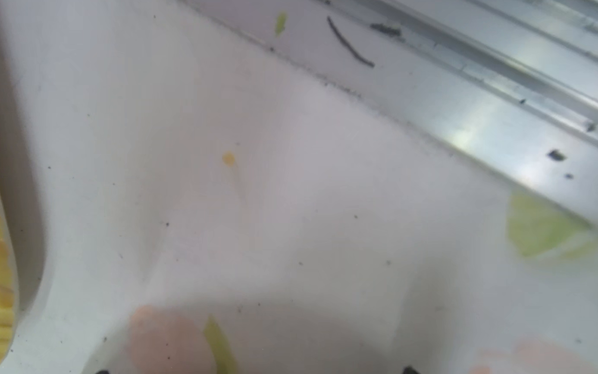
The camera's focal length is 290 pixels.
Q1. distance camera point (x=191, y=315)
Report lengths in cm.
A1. 11

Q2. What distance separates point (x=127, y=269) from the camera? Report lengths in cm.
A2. 11

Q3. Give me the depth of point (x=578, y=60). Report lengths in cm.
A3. 10

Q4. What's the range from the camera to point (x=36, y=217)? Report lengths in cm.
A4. 12

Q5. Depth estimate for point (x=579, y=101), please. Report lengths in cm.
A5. 10

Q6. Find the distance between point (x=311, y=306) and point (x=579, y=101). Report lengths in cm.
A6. 10

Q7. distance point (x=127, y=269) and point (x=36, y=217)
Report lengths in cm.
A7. 5

